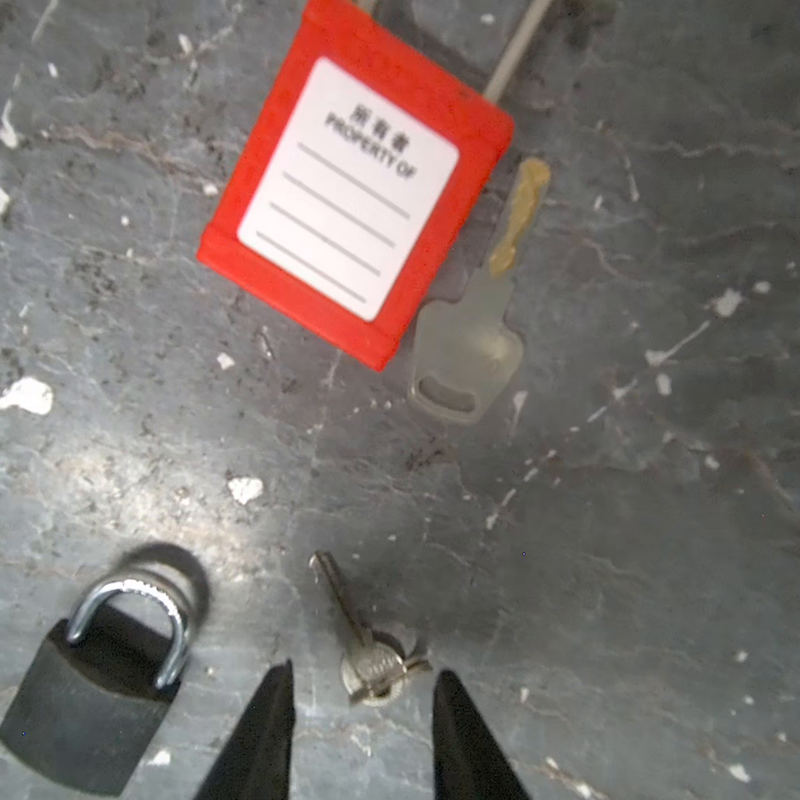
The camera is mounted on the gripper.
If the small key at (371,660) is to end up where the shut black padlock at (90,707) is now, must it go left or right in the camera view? left
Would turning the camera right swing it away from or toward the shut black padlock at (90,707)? away from
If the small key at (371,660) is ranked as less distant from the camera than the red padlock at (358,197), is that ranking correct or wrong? wrong
